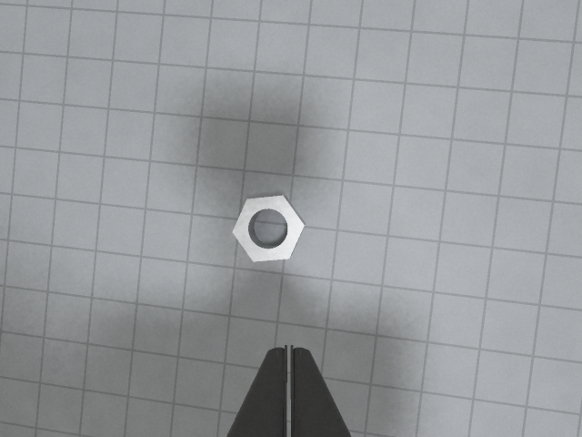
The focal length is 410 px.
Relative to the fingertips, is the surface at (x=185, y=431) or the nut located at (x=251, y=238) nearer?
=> the nut located at (x=251, y=238)
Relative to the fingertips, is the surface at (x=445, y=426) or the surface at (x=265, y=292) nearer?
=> the surface at (x=265, y=292)
